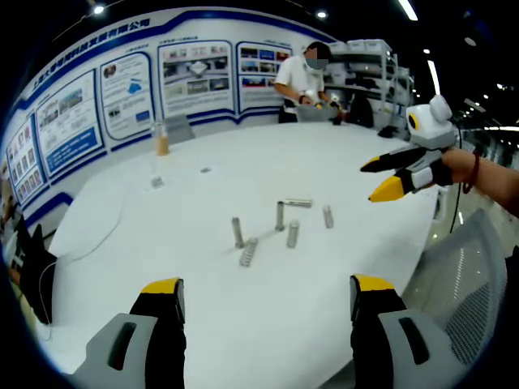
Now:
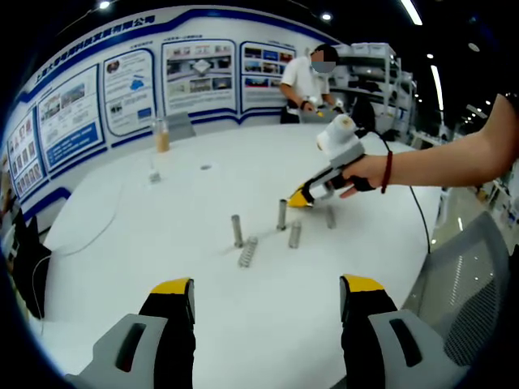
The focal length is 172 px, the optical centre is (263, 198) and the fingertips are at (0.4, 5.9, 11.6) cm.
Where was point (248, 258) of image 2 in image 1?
[249, 258]
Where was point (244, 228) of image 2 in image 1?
[244, 230]
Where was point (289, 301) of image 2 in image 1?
[288, 297]
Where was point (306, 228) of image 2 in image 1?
[304, 228]
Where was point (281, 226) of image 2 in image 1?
[280, 227]
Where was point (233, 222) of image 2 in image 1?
[234, 224]
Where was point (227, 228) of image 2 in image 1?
[228, 230]
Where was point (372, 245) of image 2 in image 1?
[369, 242]
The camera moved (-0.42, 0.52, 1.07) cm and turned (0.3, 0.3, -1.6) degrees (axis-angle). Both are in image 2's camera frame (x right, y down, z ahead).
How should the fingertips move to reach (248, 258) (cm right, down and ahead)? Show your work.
Match in image 1: (249, 258)
Lens distortion: small
Without the rotation = (249, 258) rotated by (-0.3, -0.3, 1.6) degrees = (246, 259)
Shift in x = 246 - 248 = -2 px, too small to triangulate
Estimated depth ≈ 24.4 cm
Right of the camera ≈ -2.2 cm
Down from the camera ≈ 8.9 cm
From the fingertips = (right, down, depth) - fingertips = (-2.2, 8.9, 24.4) - (0.4, 5.9, 11.6) = (-2.6, 3.0, 12.8) cm
Between the fingers? no
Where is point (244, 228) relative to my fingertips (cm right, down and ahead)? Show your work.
Match in image 1: (244, 230)
Lens distortion: small
Without the rotation = (244, 230) rotated by (-0.3, -0.3, 1.6) degrees = (242, 230)
Shift in x = 242 - 244 = -2 px, too small to triangulate
Estimated depth ≈ 30.2 cm
Right of the camera = (x - centre x) × depth / focal length = (244 - 263) × 30.2 / 172 = -3.3 cm
Down from the camera = (y - centre y) × depth / focal length = (228 - 198) × 30.2 / 172 = 5.3 cm
From the fingertips = (right, down, depth) - fingertips = (-3.3, 5.3, 30.2) - (0.4, 5.9, 11.6) = (-3.7, -0.6, 18.6) cm
Between the fingers? no
